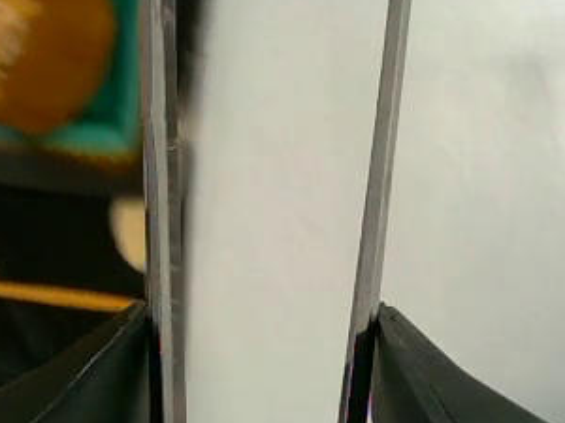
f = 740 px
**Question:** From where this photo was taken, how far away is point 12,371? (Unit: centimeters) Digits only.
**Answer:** 46.0

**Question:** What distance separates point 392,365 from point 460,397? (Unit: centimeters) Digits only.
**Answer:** 1.9

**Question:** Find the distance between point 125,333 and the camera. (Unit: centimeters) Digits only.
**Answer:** 12.3

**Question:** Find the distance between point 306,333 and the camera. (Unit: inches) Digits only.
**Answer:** 14.9

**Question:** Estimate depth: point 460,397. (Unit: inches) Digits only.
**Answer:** 3.7

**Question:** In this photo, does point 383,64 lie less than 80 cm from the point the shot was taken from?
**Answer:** yes

